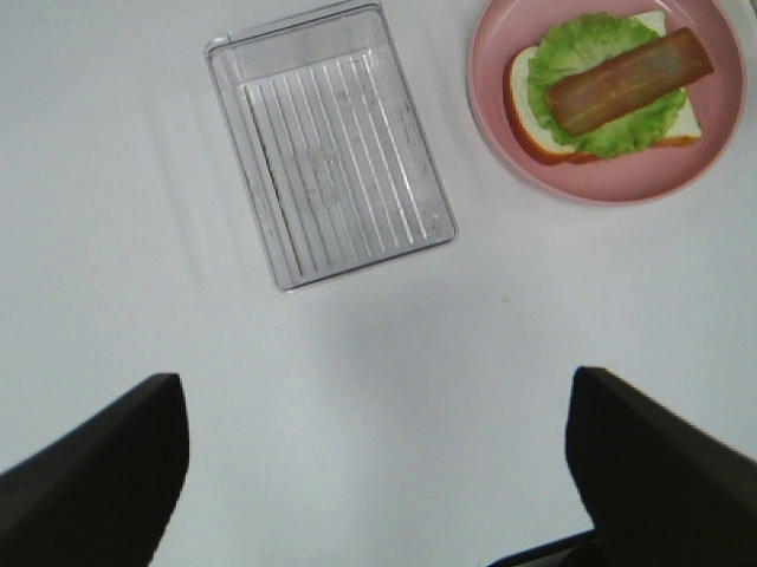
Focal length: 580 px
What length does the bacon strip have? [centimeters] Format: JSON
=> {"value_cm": 12.4}
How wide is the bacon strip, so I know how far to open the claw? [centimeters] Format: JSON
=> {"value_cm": 4.2}
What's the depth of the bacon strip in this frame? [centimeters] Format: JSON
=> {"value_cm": 43.9}
